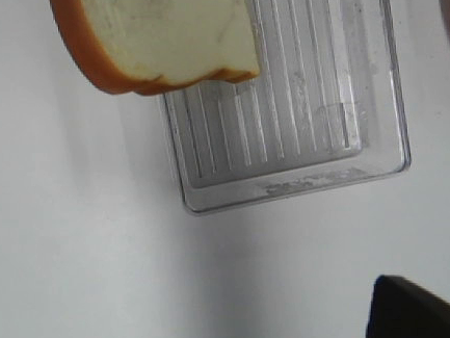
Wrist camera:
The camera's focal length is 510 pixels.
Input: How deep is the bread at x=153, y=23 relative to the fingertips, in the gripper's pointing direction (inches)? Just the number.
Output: 6.2
